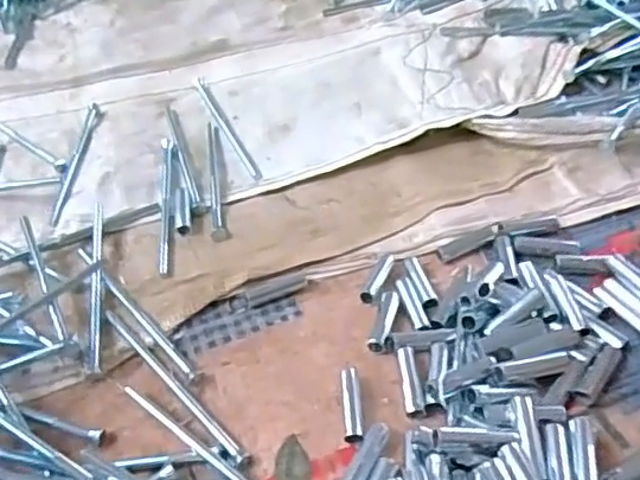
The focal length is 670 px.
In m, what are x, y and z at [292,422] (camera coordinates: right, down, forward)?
(-0.016, 0.105, 0.386)

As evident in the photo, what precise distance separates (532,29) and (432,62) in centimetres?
10.0

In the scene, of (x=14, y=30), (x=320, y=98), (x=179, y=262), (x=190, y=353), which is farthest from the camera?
(x=14, y=30)

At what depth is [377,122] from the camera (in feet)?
1.896

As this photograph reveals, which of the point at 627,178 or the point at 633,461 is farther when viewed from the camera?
the point at 627,178

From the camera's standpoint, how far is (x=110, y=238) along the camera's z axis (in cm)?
48.8

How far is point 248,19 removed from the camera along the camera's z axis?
72.0cm

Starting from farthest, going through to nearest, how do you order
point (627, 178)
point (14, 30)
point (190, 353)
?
1. point (14, 30)
2. point (627, 178)
3. point (190, 353)

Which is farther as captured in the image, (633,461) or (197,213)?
(197,213)

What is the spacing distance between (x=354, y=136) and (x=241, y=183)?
0.106m

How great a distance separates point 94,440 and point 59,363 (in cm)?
6.8

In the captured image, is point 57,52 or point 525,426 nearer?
point 525,426

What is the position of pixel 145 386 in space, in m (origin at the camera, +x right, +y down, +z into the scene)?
(-0.106, 0.089, 0.403)

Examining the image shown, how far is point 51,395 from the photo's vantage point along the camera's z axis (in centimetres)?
40.1

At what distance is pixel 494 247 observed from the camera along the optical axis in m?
0.481

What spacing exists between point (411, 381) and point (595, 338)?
0.380ft

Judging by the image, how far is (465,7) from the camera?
0.690 meters

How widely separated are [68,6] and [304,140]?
36.1cm

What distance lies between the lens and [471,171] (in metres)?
0.544

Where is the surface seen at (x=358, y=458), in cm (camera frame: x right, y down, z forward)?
(2.0, 11.7, 36.2)

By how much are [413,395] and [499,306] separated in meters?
0.084

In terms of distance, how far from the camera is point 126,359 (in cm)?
41.8

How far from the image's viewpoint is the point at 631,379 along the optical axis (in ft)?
1.326
